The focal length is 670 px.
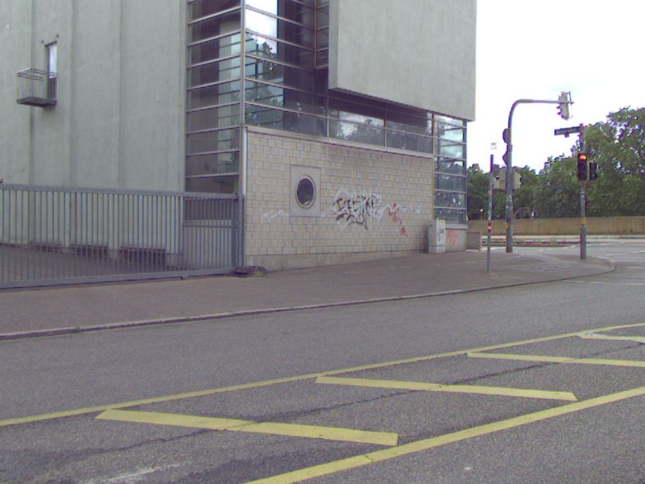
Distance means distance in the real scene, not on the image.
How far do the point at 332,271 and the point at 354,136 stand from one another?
5.91 m

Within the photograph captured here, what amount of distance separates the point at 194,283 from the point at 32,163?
13.8 metres

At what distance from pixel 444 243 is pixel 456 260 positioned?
6.58 metres

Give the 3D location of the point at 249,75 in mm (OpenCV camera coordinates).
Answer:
(-1943, -4230, 17643)

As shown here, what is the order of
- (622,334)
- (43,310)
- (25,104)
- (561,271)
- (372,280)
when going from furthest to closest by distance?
(25,104), (561,271), (372,280), (43,310), (622,334)

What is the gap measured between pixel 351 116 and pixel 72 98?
31.6 ft

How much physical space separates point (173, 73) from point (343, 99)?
5384 millimetres

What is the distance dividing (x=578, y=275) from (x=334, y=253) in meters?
7.00

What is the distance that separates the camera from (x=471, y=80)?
81.5 ft

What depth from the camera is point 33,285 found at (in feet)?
41.2

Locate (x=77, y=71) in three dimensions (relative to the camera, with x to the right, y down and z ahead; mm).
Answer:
(-8375, -5583, 22088)

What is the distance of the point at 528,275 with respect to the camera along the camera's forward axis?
16.6 metres

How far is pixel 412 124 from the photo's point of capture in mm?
24195

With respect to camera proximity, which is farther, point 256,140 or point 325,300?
point 256,140

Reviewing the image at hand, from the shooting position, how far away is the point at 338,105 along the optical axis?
67.5ft

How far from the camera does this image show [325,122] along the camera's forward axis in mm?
20277

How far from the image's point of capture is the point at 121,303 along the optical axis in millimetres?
10962

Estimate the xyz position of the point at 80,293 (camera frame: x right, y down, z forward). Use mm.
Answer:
(-4356, 892, 11770)

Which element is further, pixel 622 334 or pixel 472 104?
pixel 472 104

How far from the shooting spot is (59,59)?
2288cm

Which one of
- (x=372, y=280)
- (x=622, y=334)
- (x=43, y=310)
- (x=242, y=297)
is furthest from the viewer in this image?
(x=372, y=280)

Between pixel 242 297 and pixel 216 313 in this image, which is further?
pixel 242 297

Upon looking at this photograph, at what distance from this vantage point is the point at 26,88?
79.2ft
